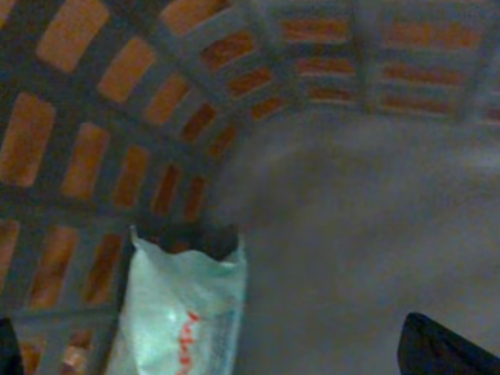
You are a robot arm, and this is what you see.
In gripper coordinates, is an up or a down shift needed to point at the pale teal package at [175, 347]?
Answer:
Move down.
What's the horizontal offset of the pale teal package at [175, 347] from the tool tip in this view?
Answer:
Estimate: 1.4 cm left.
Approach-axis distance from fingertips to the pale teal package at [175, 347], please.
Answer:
Roughly 4.8 cm.
